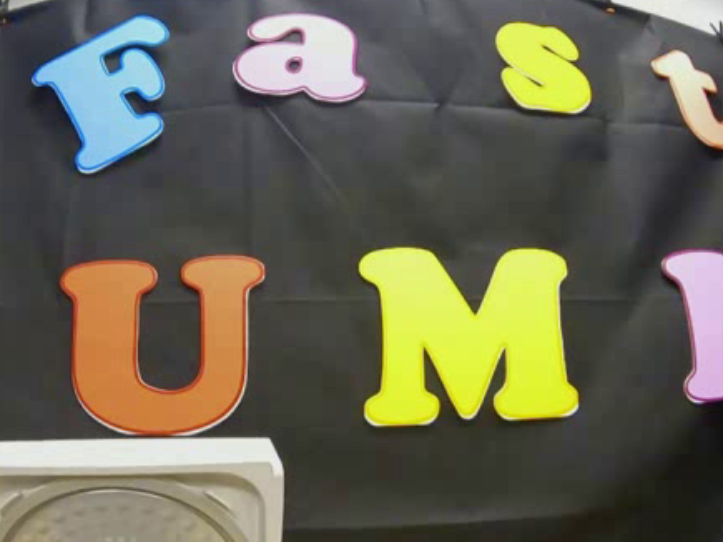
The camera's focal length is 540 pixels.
Q1. Depth to the spot at x=203, y=386, please. In centimetres, please.
A1. Around 73.1 centimetres

Q2. Find the distance between the spot at x=489, y=338 and the camera. In centimetres, please.
A2. Around 81.1 centimetres

Q3. Is the spot at x=642, y=368 out past 100 centimetres from the camera?
A3. Nope

Q4. How far does the camera sit from the spot at x=30, y=95 (centimetres)?
A4. Around 81.8 centimetres

Q5. Tell me the distance from the viewpoint to the spot at x=434, y=73. In centimetres, please.
A5. Around 91.6 centimetres

